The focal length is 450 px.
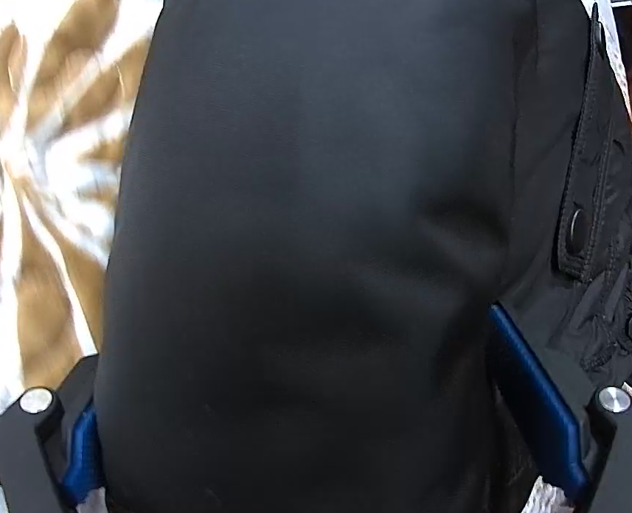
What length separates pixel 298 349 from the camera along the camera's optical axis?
0.07m

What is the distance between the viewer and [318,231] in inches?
2.93

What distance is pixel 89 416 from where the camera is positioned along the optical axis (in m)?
0.08

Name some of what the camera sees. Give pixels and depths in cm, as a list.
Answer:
- folded black pants (323, 164): 7.5 cm

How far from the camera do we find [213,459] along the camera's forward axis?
0.07m

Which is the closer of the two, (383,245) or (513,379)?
(383,245)

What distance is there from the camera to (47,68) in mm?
96

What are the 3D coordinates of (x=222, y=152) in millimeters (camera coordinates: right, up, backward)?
(-16, 18, -76)

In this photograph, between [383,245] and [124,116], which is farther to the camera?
[124,116]

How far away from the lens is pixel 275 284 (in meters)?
0.07

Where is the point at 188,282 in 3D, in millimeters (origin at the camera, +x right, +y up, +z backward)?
(-21, -5, -75)

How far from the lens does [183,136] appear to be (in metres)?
0.08

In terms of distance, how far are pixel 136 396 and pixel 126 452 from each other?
0.48 inches

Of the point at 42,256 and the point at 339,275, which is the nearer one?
the point at 339,275

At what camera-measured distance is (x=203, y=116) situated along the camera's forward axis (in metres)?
0.08

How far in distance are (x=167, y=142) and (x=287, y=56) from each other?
2.7cm

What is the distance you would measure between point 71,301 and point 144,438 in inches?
1.78

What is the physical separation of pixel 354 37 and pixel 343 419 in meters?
0.07
